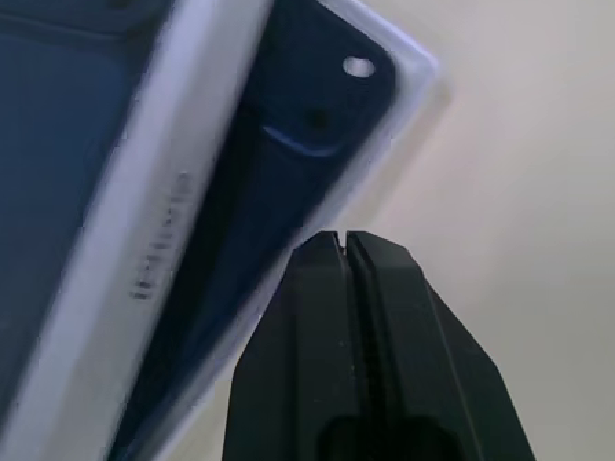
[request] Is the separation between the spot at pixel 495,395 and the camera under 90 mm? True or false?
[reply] true
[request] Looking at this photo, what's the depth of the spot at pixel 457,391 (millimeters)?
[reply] 61 mm
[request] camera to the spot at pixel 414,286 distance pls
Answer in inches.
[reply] 2.9 in
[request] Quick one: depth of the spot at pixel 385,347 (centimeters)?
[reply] 6.6 cm
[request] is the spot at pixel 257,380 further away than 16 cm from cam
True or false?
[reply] false
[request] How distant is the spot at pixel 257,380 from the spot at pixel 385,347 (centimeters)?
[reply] 1.6 cm
